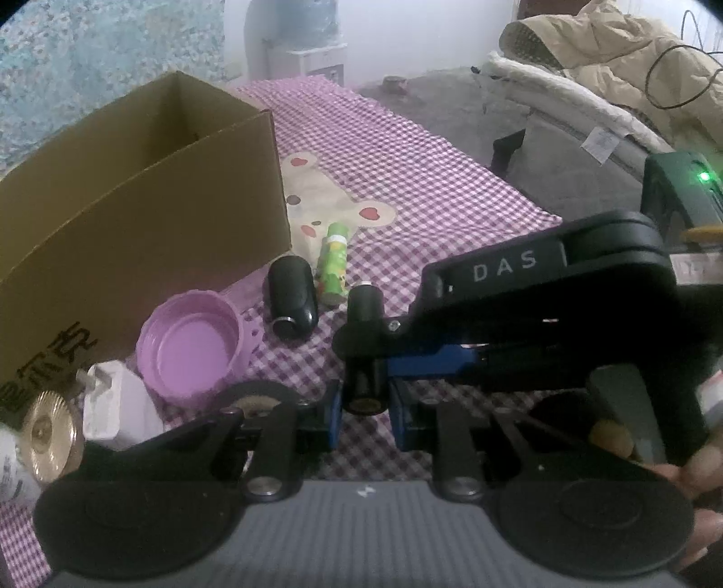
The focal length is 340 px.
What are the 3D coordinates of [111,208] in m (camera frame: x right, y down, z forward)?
(-0.118, -0.049, 0.125)

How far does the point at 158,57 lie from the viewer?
2.974ft

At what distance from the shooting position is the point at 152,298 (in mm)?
182

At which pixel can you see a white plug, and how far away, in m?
(113, 407), 0.130 m

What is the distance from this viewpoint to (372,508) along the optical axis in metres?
0.05

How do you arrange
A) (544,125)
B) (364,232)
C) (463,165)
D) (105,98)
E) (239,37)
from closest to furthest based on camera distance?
(364,232) < (463,165) < (544,125) < (105,98) < (239,37)

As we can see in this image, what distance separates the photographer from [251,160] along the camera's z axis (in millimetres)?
170

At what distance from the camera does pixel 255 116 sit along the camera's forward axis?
153 millimetres

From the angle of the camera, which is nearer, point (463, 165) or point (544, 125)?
point (463, 165)

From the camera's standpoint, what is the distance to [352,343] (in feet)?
0.46

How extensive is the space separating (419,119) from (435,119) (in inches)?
3.38

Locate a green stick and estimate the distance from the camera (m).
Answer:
(333, 265), 0.223 m

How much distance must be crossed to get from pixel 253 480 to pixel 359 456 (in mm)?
116

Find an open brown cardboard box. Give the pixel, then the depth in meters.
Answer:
[136,217], 0.139 meters

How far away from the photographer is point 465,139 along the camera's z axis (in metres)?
1.33

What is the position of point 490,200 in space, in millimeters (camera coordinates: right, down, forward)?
(124, -100, 282)

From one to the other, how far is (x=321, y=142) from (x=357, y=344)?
28.1 centimetres

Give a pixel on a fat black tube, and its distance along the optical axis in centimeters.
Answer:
[293,296], 19.9 centimeters

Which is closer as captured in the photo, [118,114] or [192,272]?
[192,272]

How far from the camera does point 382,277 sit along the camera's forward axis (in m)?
0.23

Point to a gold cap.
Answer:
[48, 430]

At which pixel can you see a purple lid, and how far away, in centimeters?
[190, 351], 19.2 centimeters

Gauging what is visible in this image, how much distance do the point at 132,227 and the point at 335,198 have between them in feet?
0.58
